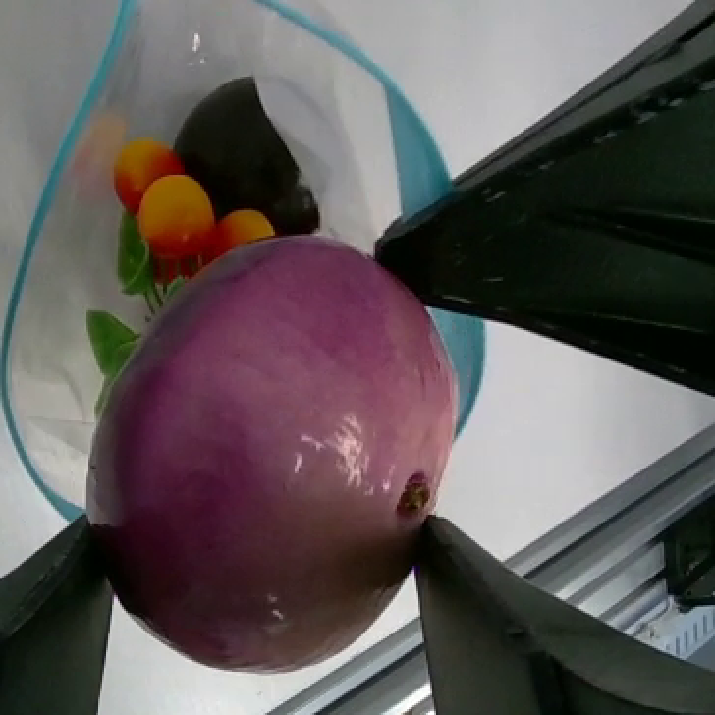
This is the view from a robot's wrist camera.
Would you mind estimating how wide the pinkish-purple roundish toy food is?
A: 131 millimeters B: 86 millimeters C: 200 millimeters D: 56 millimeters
D: 56 millimeters

